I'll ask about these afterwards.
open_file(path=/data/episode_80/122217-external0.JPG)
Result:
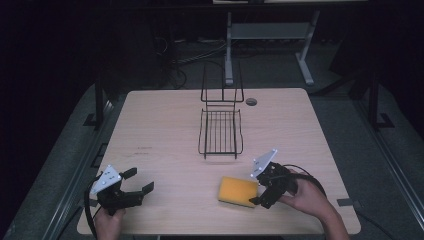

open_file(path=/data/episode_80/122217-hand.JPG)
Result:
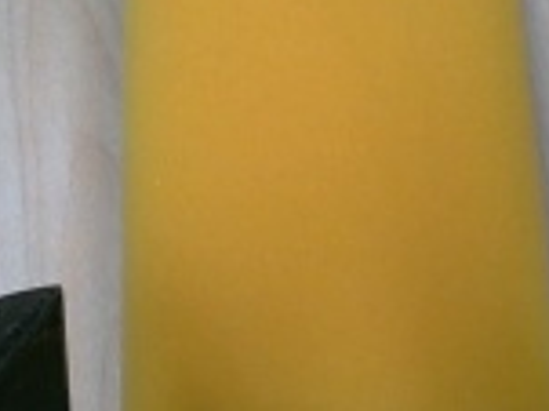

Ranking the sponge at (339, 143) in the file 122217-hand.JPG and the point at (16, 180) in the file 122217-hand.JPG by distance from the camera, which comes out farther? the point at (16, 180) in the file 122217-hand.JPG
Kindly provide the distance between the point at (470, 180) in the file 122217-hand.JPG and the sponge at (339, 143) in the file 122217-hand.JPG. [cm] 2.2 centimeters
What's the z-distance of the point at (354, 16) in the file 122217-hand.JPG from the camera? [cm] 13.9 centimeters
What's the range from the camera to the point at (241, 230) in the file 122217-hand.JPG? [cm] 12.8 centimeters
